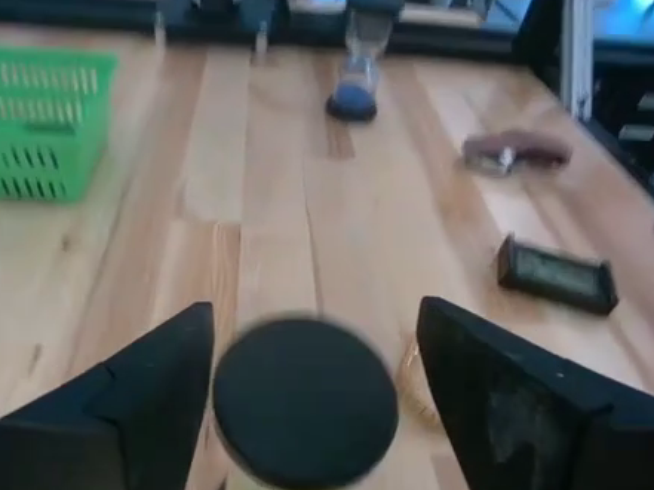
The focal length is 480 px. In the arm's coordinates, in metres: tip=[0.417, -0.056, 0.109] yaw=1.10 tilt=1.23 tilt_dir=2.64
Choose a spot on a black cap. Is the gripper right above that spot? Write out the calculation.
Black cap: at (304, 395)
Where the gripper would land: (310, 372)
Offset right in the picture ≈ -0.001 m
Offset up in the picture ≈ -0.006 m
Picture right, in the arm's axes = (cos(yaw), sin(yaw)) = (cos(1.10), sin(1.10)) = (0.454, 0.891)
Picture up, in the arm's axes = (-sin(yaw), cos(yaw)) = (-0.891, 0.454)
Move = offset right · picture right + offset up · picture up = -0.001 · (0.454, 0.891) + (-0.006) · (-0.891, 0.454) = (0.005, -0.004) m
New position = tip + move = (0.417, -0.056) + (0.005, -0.004) = (0.422, -0.060) m
Distance to move = √(0.005² + (-0.004)²) = 0.006 m
Lined up (within 0.02 m)? 0.006 < 0.02, so yes
